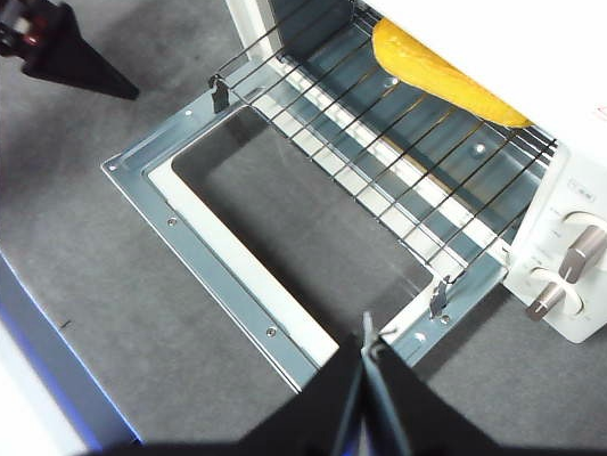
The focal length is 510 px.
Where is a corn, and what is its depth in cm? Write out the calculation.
Location: (444, 74)
Opposite edges: (373, 35), (499, 125)
Span in the image = √((499 - 373)² + (125 - 35)²) = 155 px
True span ≈ 10.9 cm
Depth = focal length × true span / span in the image = 510 × 10.9 / 155 = 35.9 cm
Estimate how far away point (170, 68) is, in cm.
51.0
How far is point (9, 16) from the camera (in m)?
0.38
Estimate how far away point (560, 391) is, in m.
0.37
